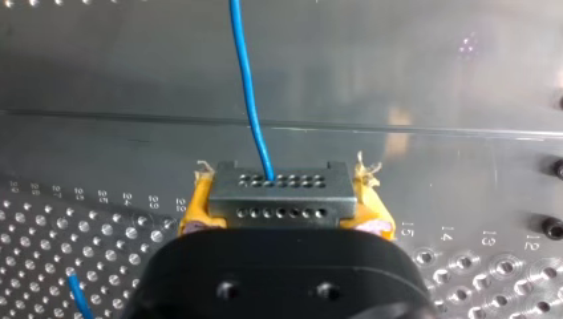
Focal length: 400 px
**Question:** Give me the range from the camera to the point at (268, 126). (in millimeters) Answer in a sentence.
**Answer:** From the lens, the point at (268, 126) is about 225 mm away.

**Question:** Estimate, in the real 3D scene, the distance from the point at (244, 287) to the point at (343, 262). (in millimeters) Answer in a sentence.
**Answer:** The straight-line distance between the point at (244, 287) and the point at (343, 262) is 20 mm.

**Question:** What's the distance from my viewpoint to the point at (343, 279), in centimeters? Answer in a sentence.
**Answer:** From the lens, the point at (343, 279) is about 7.5 cm away.

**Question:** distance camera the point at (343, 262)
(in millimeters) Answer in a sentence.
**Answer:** Looking through the camera, the point at (343, 262) is about 78 mm away.

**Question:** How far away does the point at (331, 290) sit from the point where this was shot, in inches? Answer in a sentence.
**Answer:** From the lens, the point at (331, 290) is about 2.9 in away.

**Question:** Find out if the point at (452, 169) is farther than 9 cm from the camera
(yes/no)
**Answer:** yes

